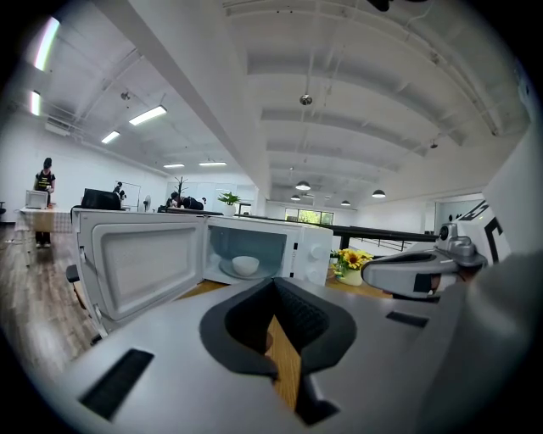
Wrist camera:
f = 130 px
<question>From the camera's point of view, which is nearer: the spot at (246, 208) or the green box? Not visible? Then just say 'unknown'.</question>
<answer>unknown</answer>
